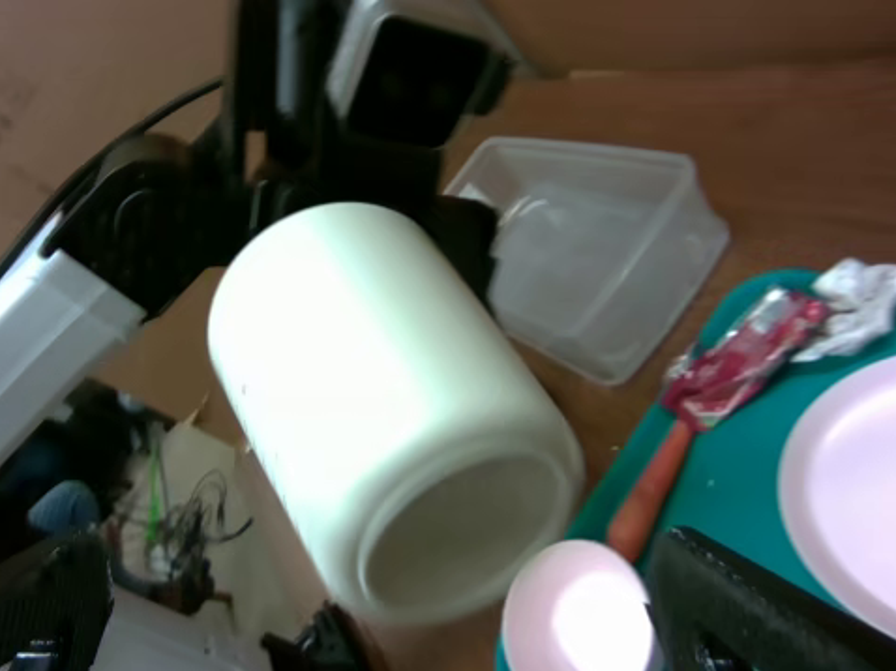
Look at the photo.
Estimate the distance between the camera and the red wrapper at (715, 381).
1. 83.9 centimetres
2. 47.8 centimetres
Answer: 2
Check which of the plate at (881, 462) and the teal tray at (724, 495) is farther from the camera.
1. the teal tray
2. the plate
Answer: 1
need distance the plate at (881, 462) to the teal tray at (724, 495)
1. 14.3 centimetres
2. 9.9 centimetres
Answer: 2
